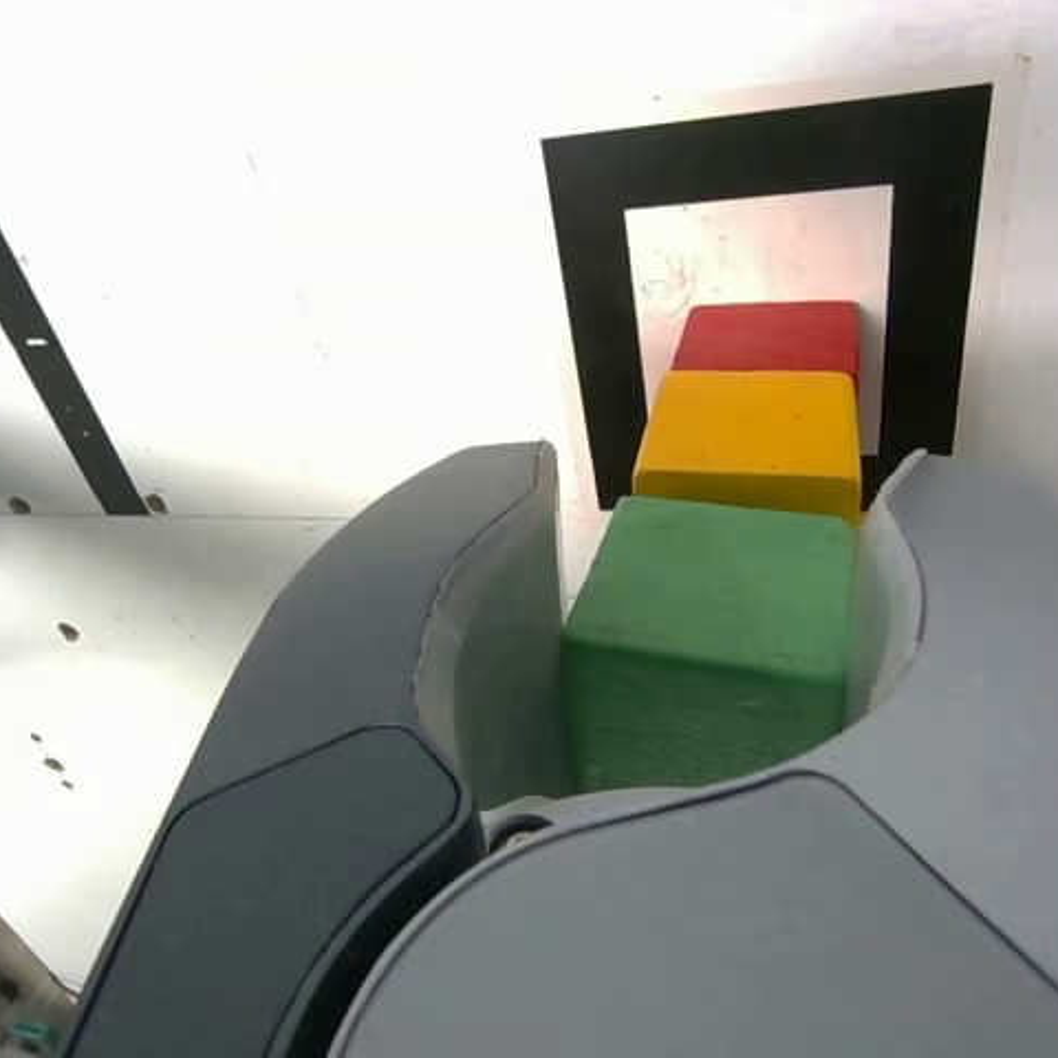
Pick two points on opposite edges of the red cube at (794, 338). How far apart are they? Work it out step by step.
Physical span ≈ 4.1 cm
Edges: (683, 328), (861, 345)
Span in the image = sqrt((861 - 683)^2 + (345 - 328)^2) = 179 px
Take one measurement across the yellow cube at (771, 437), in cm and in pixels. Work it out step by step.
Physical span ≈ 4.0 cm
Edges: (649, 421), (859, 449)
Span in the image = sqrt((859 - 649)^2 + (449 - 421)^2) = 212 px
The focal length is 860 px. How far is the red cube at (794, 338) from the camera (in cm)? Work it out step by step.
Depth = focal length * physical span / span in the image = 860 * 4.1 / 179 = 19.7 cm
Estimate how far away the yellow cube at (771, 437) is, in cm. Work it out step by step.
Depth = focal length * physical span / span in the image = 860 * 4.0 / 212 = 16.2 cm
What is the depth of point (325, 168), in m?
0.220
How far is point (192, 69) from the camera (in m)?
0.213
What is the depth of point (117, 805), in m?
0.451
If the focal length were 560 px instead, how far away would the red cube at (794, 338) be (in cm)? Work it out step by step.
Depth = focal length * physical span / span in the image = 560 * 4.1 / 179 = 12.8 cm
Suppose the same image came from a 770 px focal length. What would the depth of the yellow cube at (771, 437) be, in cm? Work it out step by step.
Depth = focal length * physical span / span in the image = 770 * 4.0 / 212 = 14.5 cm
